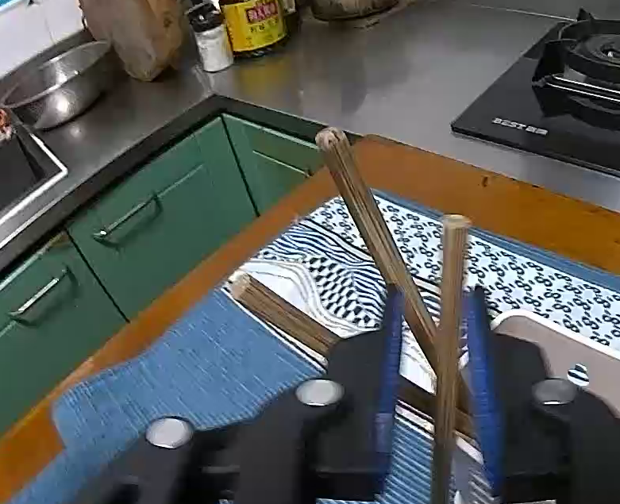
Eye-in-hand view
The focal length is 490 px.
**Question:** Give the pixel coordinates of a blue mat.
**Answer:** (169, 385)

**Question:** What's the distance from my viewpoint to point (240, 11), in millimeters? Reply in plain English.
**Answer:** Roughly 821 mm.

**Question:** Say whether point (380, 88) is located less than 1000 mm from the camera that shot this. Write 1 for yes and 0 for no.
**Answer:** 1

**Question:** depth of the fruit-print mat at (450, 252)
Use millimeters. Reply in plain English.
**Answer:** I'd need a view that shows the fruit-print mat, and this one doesn't.

